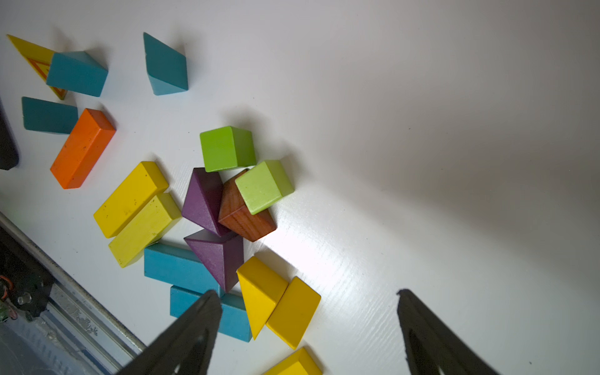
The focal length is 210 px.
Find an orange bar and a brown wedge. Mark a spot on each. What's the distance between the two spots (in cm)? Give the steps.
Orange bar: pixel (83, 147), depth: about 21.8 cm
Brown wedge: pixel (247, 222), depth: about 17.5 cm
Offset in the image plane: about 19.3 cm
Depth offset = 21.8 - 17.5 = 4.3 cm
Straight-line distance = sqrt(offset in the image plane^2 + depth offset^2) = sqrt(19.3^2 + 4.3^2) = 19.8 cm
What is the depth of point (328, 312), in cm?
18.7
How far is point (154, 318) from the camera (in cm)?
23.4
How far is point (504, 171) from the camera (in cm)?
14.9
